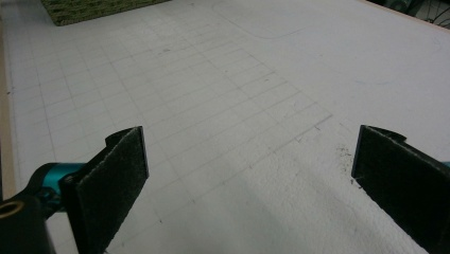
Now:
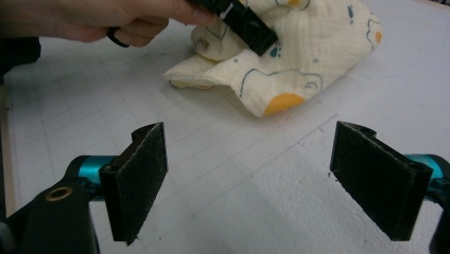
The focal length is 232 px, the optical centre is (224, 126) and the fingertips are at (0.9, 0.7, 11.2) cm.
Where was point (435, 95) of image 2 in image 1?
[422, 103]
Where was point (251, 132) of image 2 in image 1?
[251, 126]
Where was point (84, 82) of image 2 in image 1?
[87, 71]
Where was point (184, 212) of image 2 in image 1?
[184, 197]
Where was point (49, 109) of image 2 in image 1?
[51, 95]
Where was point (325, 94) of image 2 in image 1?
[321, 96]
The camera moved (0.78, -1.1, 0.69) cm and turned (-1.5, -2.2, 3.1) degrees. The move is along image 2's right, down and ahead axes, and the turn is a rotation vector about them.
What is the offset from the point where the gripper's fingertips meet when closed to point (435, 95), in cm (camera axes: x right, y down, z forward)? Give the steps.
Same point in image 1: (422, 103)
Lens distortion: small, but the shift is too small to rely on once the turn is undone
Depth ≈ 20.2 cm
Right of the camera ≈ 18.6 cm
Down from the camera ≈ -2.7 cm
Offset = (right, down, depth) − fingertips = (18.6, -2.7, 20.2) − (0.9, 0.7, 11.2) = (17.7, -3.4, 9.0) cm
Would the fingertips close on that exact spot? no
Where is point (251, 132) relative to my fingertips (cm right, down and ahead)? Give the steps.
Same point in image 1: (251, 126)
Lens distortion: small
With the camera's turn undone = (251, 126) rotated by (1.5, 2.2, -3.1) degrees = (260, 118)
Parallax in y = 118 − 132 = -14 px
Pixels from centre = 118 − 126 = -8 px
Depth = (focal length × move down − pixels from centre × move ahead) / parallax = (232 × (-1.1) − (-8) × 0.69) / (-14) = (-255.2 − (-5.52)) / (-14) = -249.68 / (-14) = 17.8 cm
Right of the camera = (x − centre x) × depth / focal length = (251 − 224) × 17.8 / 232 = 2.1 cm
Down from the camera = (y − centre y) × depth / focal length = (132 − 126) × 17.8 / 232 = 0.5 cm
Offset = (right, down, depth) − fingertips = (2.1, 0.5, 17.8) − (0.9, 0.7, 11.2) = (1.2, -0.2, 6.6) cm
Would the fingertips close on that exact spot? no
